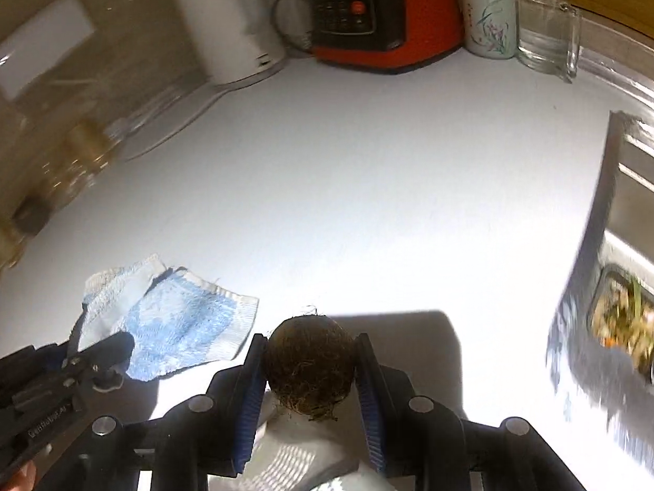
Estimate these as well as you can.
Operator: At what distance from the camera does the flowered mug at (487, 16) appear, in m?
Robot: 0.300
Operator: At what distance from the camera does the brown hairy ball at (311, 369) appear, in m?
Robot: 0.100
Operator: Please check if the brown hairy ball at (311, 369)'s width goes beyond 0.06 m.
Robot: No.
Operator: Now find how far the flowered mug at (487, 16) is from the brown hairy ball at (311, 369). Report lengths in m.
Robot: 0.491
